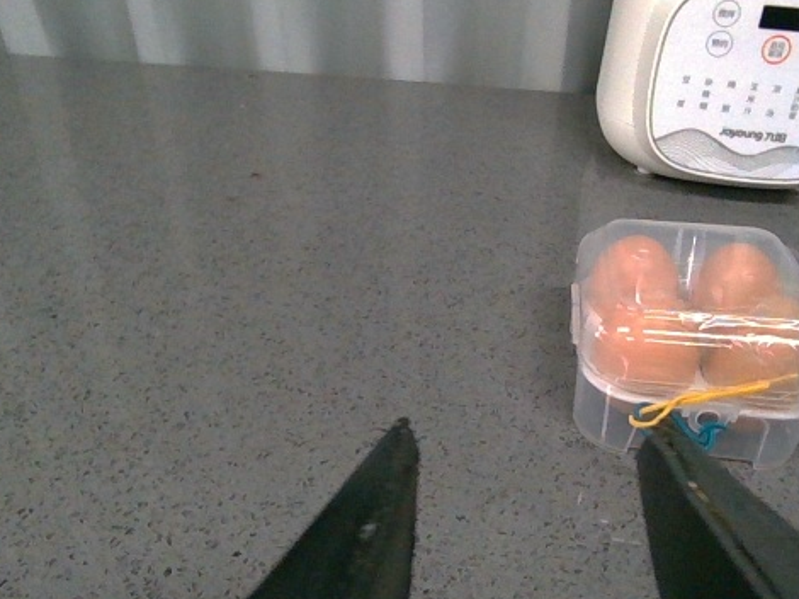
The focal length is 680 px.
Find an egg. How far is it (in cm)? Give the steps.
Pixel: (738, 278)
Edge pixels: (694, 278), (779, 278)
Apparent size = 779 - 694 = 85 px
True size ≈ 3.6 cm
Depth = focal length · true size / apparent size = 680 · 3.6 / 85 = 28.8 cm
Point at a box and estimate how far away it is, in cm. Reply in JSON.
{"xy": [699, 324], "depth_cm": 27.1}
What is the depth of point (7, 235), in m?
0.426
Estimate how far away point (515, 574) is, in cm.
23.9
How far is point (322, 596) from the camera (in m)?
0.065
